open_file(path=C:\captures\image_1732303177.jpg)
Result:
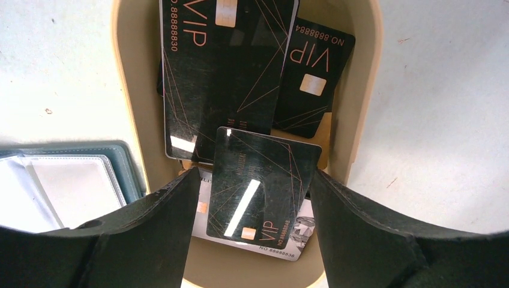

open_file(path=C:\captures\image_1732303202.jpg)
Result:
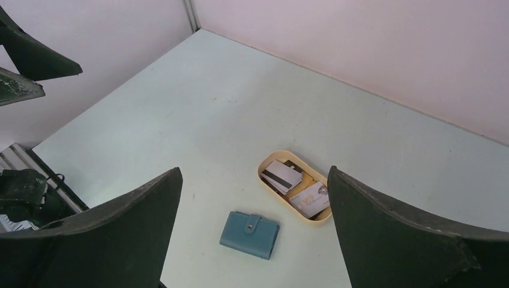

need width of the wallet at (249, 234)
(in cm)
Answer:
10.7 centimetres
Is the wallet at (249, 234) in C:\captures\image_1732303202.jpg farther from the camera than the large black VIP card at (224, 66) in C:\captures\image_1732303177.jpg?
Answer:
yep
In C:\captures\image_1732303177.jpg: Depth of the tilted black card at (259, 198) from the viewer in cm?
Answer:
14.9 centimetres
